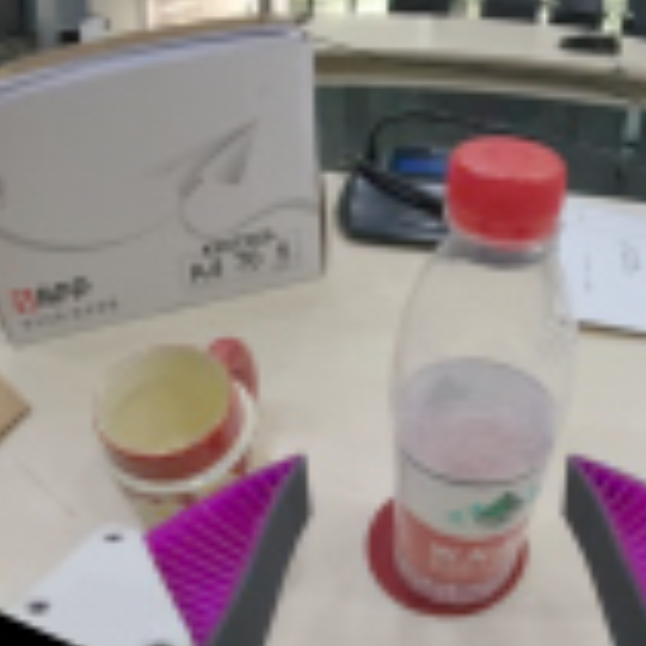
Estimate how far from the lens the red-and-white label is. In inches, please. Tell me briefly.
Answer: Looking through the camera, the red-and-white label is about 8.3 inches away.
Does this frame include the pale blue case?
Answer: No
